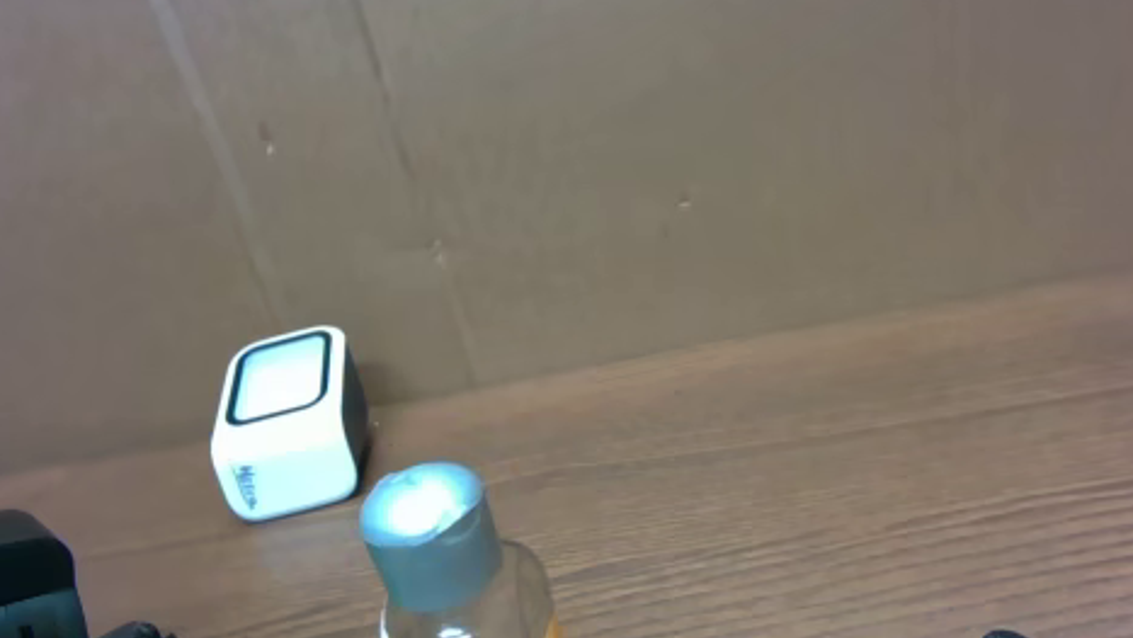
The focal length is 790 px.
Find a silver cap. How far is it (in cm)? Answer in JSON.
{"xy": [428, 525], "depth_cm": 18.3}
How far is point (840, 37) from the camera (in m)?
0.528
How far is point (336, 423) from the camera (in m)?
0.518
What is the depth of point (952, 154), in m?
0.557
